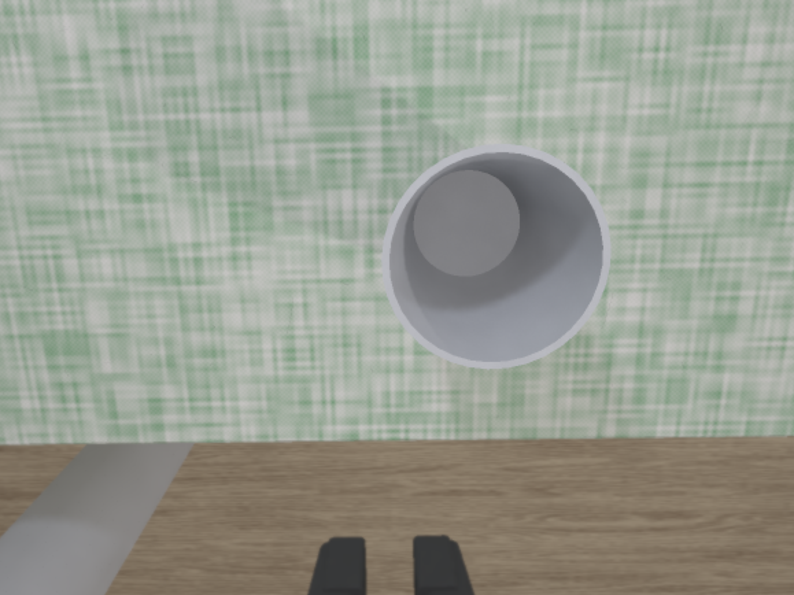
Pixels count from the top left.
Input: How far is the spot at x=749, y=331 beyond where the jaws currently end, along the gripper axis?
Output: 22.6 cm.
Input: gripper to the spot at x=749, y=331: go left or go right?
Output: Right.
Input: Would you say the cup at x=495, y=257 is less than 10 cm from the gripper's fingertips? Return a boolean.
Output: False
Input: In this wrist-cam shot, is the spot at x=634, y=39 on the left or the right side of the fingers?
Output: Right.
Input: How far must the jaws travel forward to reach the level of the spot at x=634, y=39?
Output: 22.5 cm.
